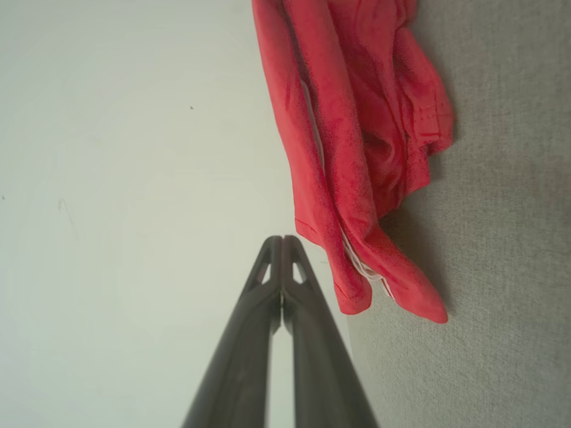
What's the spatial distance between the spot at pixel column 531, row 201 and the spot at pixel column 415, row 409 in inches? Leave out the unit. 7.8
Find the distance between the spot at pixel column 511, row 84 and the camera. I need it in inches. Leave out the unit. 4.8
Is the distance from the camera to the spot at pixel column 415, row 409 greater than the distance to the spot at pixel column 567, row 350? yep
Tell me the distance between the camera and the spot at pixel column 562, row 277. I need it in inches. Leave out the unit. 4.4
Work out how far the spot at pixel column 511, row 84 is from the spot at pixel column 567, row 350. I need it in inches. Leave out the unit. 4.3
Tell me how far into the scene the spot at pixel column 490, row 82 sits, measured from the camera. I need it in inches. Leave out the unit. 5.2
Depth to the spot at pixel column 506, row 190, please. I need it in inches. Leave out the unit. 5.2
